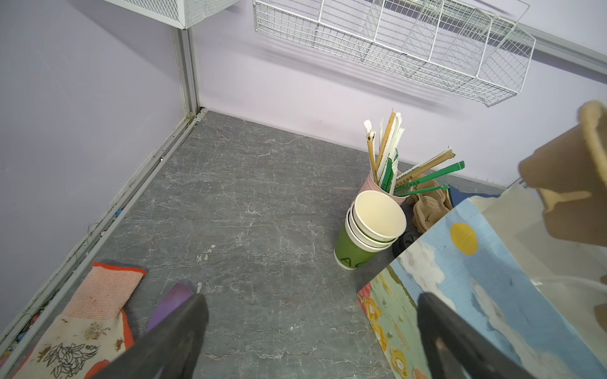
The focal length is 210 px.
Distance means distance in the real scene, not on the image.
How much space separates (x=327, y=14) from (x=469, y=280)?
0.569 m

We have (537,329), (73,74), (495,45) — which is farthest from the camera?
(495,45)

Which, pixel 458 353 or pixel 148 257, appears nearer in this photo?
pixel 458 353

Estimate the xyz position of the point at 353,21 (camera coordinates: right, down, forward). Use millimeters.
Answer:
(111, -372, 515)

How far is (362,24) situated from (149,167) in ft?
2.004

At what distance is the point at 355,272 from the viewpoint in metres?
0.429

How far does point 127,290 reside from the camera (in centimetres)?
30.8

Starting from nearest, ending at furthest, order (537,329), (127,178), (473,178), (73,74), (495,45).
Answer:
(537,329)
(73,74)
(127,178)
(495,45)
(473,178)

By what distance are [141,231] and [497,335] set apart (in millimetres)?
508

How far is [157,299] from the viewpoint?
1.056 feet

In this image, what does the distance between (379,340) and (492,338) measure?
193 mm

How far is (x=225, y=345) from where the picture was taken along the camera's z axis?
1.006 feet

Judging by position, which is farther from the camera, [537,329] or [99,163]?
[99,163]

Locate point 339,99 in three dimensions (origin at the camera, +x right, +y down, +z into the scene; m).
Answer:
(0.097, -0.249, 0.648)

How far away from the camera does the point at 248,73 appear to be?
61.2 centimetres

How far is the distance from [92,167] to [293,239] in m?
0.392

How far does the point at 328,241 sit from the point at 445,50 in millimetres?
542

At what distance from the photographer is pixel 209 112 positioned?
65.1 centimetres

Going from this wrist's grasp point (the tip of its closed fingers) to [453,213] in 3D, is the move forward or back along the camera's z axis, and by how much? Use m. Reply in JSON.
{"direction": "forward", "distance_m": 0.128}

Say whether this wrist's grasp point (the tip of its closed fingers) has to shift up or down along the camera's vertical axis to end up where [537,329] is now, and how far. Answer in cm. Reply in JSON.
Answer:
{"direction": "down", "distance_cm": 5.6}

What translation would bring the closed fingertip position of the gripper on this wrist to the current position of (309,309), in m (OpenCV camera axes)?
(0.005, 0.145, 0.270)

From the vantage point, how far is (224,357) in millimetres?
298

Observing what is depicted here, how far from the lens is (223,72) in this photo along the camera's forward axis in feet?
2.008

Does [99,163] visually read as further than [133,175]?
No

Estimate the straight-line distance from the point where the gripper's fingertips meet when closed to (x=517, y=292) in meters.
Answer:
0.199

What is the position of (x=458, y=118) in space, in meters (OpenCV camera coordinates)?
(0.475, -0.202, 0.673)

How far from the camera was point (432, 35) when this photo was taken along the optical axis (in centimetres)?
52.3
